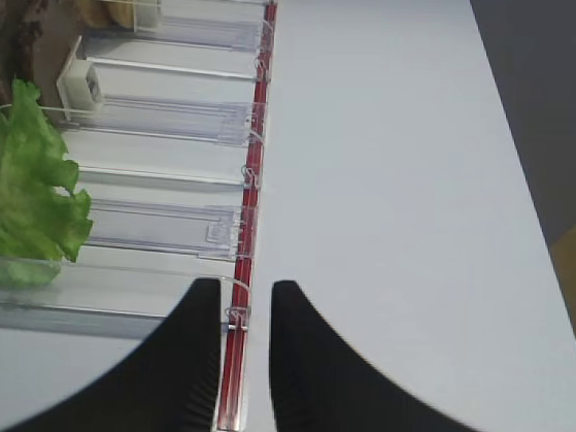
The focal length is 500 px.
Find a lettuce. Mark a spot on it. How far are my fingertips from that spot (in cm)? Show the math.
Where the fingertips would meet: pixel (250, 305), depth ≈ 12.2 cm
Lettuce: pixel (3, 168), depth ≈ 28.0 cm
Ahead = object depth - fingertip depth = 28.0 - 12.2 = 15.8 cm
Right of the fingertips ≈ -13.7 cm
Down from the fingertips ≈ -4.4 cm
Total distance = sqrt(ahead^2 + right^2 + down^2) = sqrt(15.8^2 + (-13.7)^2 + (-4.4)^2) = 21.4 cm
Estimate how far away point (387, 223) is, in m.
0.35
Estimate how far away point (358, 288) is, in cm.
32.0
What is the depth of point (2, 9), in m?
0.33
